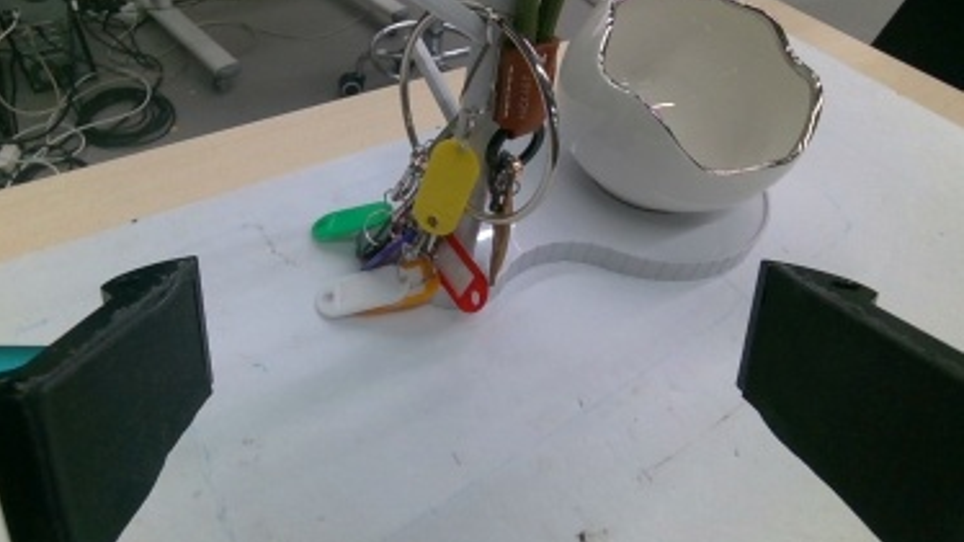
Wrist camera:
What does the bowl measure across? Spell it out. Five inches
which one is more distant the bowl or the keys The bowl
